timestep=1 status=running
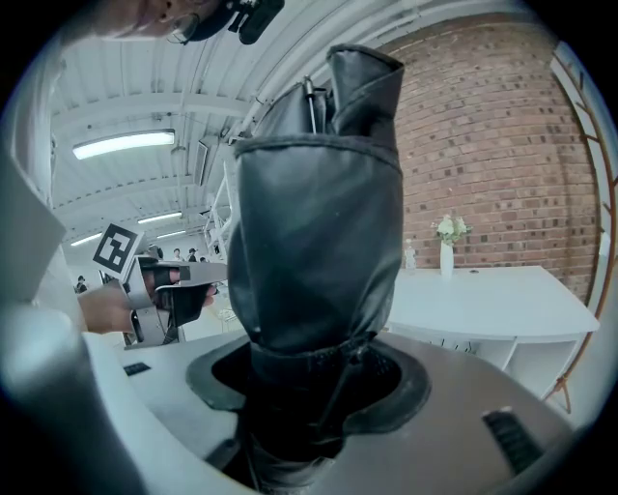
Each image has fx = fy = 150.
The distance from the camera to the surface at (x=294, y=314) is 6.6cm.
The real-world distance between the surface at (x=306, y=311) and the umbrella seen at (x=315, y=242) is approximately 3.3cm.
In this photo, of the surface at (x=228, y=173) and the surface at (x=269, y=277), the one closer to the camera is the surface at (x=269, y=277).
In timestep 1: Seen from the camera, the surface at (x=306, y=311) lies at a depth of 6.5cm.
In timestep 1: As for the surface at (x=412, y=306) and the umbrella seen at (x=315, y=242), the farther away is the surface at (x=412, y=306).
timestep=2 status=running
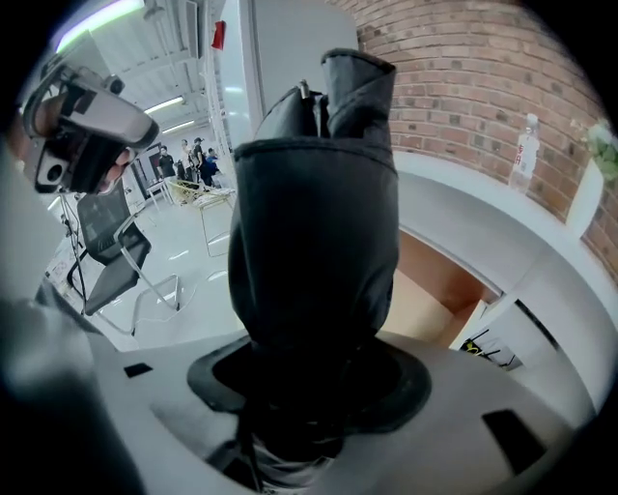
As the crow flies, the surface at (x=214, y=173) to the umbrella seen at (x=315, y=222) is 448.0cm.
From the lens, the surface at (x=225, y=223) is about 157.2cm away.
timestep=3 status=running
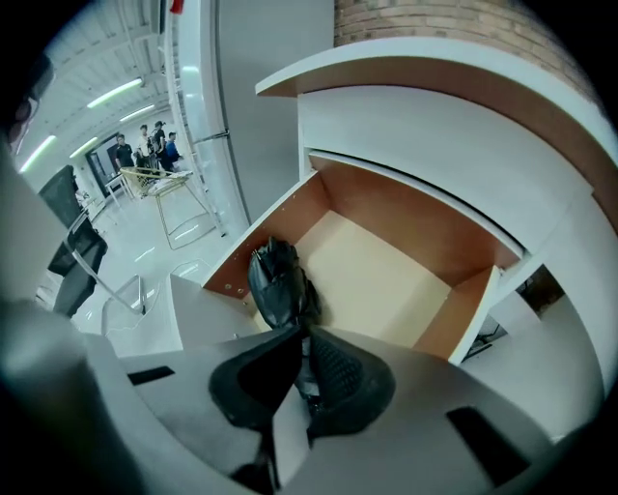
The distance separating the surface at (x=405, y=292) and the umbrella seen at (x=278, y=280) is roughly 18.1cm.
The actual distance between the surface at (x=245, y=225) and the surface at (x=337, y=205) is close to 42.9cm.
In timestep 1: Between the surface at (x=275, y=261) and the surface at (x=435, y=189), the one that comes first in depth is the surface at (x=275, y=261).
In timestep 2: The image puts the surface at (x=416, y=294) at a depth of 24.1cm.
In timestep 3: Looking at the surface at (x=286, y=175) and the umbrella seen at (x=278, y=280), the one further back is the surface at (x=286, y=175).
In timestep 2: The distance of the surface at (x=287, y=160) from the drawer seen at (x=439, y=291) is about 29.6cm.
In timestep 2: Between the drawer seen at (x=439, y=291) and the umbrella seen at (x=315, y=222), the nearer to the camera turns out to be the umbrella.
